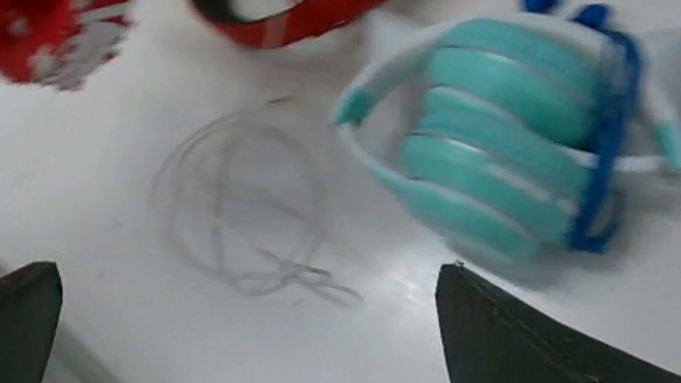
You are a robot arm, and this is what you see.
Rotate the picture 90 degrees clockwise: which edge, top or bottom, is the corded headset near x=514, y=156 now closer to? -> bottom
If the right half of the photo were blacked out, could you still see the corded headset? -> no
